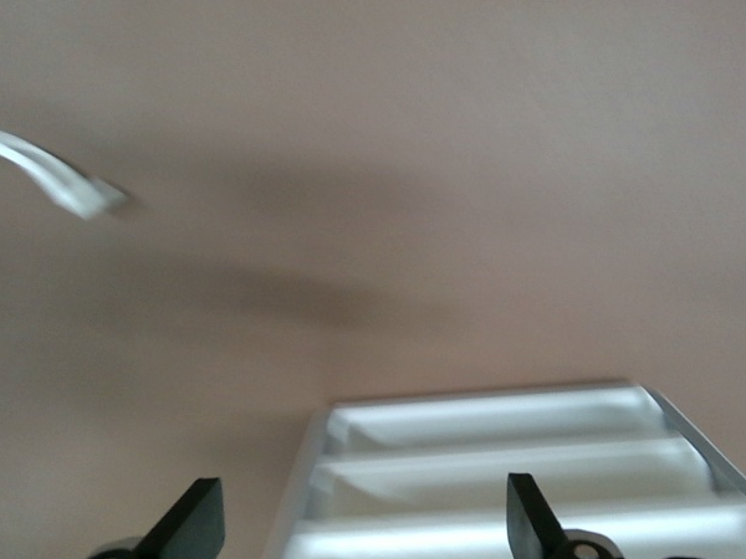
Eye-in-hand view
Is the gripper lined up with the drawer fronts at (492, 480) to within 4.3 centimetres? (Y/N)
N

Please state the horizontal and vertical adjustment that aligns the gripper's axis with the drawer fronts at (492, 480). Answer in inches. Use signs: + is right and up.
2.9, -2.8

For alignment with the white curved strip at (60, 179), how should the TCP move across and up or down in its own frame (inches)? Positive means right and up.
-9.1, 5.3

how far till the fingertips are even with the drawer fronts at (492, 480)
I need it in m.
0.157

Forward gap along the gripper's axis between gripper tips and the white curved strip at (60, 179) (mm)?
188

